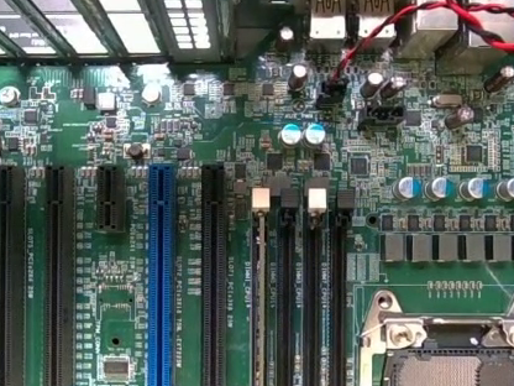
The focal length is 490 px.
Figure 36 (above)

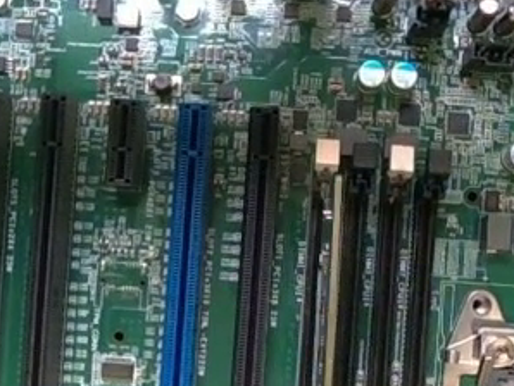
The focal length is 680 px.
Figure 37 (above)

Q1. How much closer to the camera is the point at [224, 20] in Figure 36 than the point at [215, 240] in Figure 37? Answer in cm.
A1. 3.5 centimeters

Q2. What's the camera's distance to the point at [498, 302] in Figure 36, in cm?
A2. 19.4 centimeters

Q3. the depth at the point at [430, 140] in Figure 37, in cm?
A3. 20.6 centimeters

